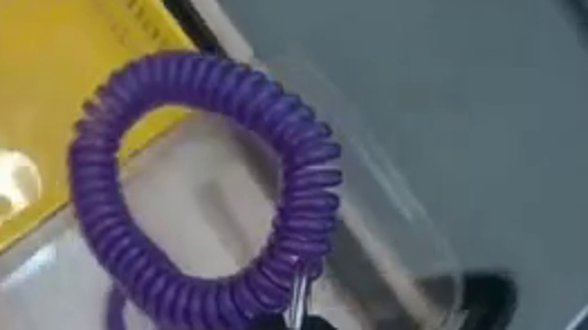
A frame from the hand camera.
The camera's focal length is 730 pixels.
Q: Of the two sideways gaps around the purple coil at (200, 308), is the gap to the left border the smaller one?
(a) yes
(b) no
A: (a)
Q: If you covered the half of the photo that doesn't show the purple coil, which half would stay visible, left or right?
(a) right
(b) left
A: (b)
